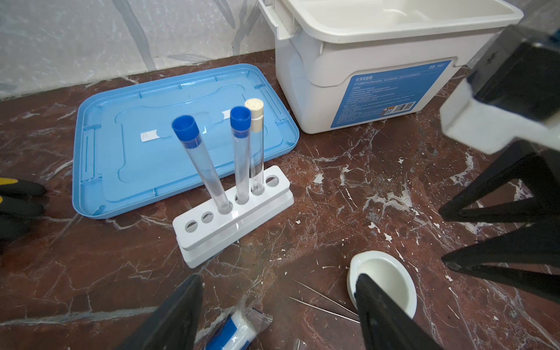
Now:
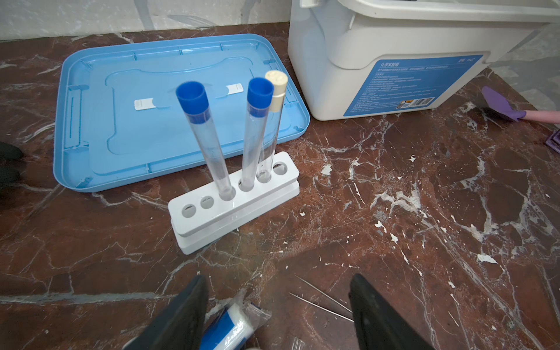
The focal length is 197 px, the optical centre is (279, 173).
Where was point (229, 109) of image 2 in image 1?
[224, 133]
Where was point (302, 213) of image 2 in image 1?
[297, 221]
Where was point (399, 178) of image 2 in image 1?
[389, 179]
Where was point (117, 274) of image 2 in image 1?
[130, 291]
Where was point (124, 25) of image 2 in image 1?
[129, 69]
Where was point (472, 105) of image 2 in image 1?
hidden
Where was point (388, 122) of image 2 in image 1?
[375, 128]
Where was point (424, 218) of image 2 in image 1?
[417, 215]
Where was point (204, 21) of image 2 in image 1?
[200, 57]
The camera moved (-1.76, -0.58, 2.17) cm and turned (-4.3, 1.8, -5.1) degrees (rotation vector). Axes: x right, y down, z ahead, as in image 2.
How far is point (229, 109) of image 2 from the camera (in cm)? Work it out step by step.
In image 1: (224, 133)
Lens distortion: small
Without the rotation = (224, 133) rotated by (4.3, -1.8, 5.1) degrees = (221, 112)
Parallax in x = 221 - 229 = -8 px, too small to triangulate
Depth by eye ≈ 31.7 cm
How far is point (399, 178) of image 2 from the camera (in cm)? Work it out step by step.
In image 1: (389, 179)
Lens distortion: small
Without the rotation = (389, 179) rotated by (4.3, -1.8, 5.1) degrees = (381, 174)
Parallax in x = 381 - 399 = -18 px
Pixels from centre = 381 - 279 = 102 px
Depth = (focal length · move right - pixels from centre · move ahead) / parallax = (197 · (-1.76) - 102 · 2.17) / (-18) = (-346.72 - 221.34) / (-18) = -568.06 / (-18) = 31.6 cm
